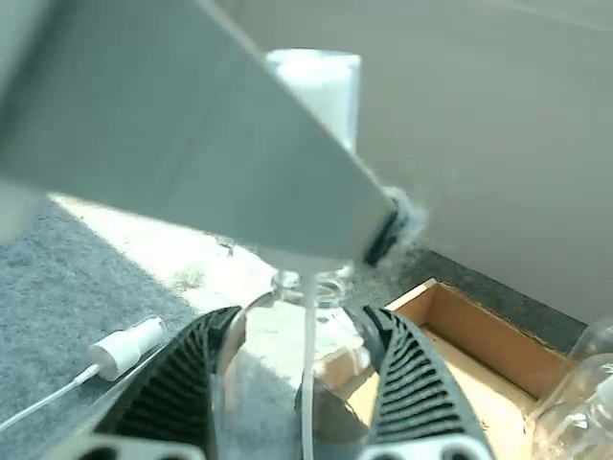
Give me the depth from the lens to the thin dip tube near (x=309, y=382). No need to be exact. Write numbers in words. ten centimetres
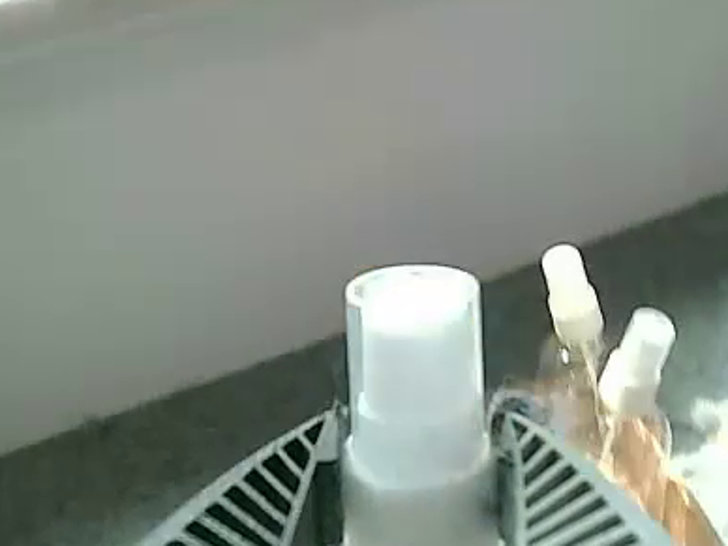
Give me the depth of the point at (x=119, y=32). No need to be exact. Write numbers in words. forty-three centimetres
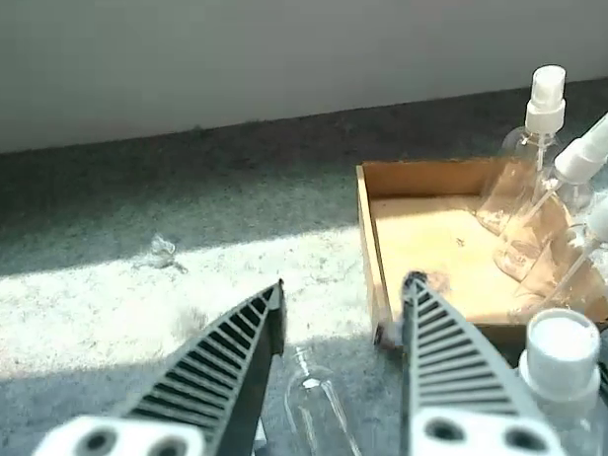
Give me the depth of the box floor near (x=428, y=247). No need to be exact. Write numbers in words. thirty-seven centimetres
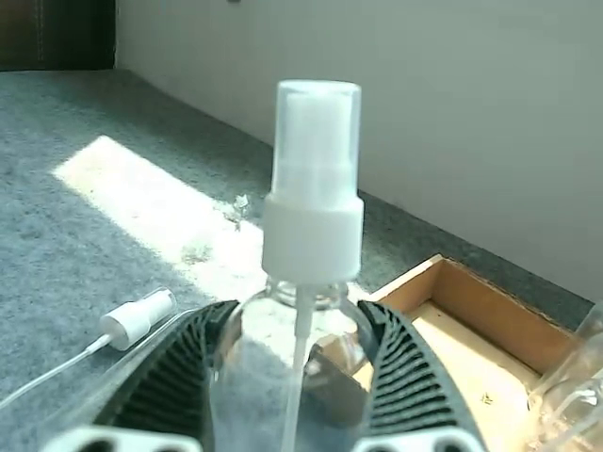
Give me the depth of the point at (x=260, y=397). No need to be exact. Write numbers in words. ten centimetres
